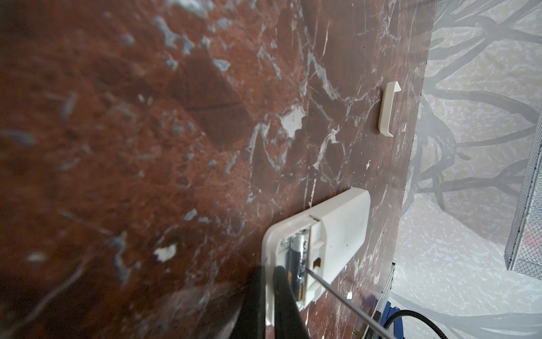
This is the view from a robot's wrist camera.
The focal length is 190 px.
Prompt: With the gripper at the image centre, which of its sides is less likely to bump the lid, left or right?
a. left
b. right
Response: a. left

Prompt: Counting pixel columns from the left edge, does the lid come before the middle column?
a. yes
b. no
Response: b. no

